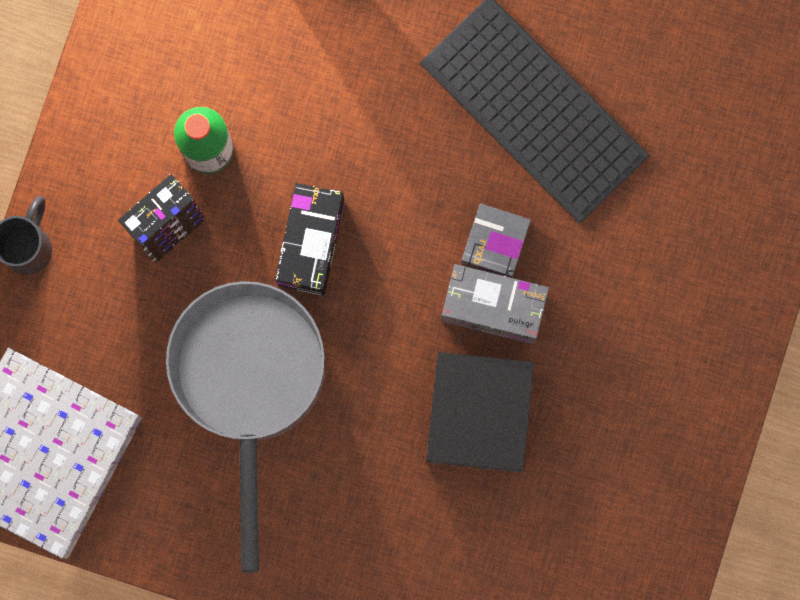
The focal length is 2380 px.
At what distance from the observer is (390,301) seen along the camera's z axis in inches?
123.26

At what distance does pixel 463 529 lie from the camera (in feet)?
10.165

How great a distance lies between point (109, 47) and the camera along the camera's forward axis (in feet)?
10.396

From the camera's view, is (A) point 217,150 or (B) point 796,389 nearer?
(A) point 217,150

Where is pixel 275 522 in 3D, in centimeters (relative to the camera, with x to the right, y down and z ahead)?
(-16.2, 29.0, 310.0)

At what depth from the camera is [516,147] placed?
3.135 meters

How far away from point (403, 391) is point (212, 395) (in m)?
0.250

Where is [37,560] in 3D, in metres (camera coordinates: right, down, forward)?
(-0.580, 0.416, 3.809)

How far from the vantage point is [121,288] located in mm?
3134

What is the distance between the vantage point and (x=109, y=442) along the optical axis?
306.1 cm

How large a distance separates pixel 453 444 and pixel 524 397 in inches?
4.31

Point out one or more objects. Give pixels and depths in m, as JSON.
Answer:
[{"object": "pot", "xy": [246, 376], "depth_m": 3.117}, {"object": "mug", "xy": [25, 241], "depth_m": 3.137}]

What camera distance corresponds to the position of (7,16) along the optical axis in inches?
153.75

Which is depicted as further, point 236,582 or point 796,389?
point 796,389

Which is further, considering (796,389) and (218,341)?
(796,389)

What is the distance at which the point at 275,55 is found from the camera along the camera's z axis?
10.391ft

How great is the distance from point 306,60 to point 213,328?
37.8 cm

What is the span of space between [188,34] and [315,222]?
0.323m
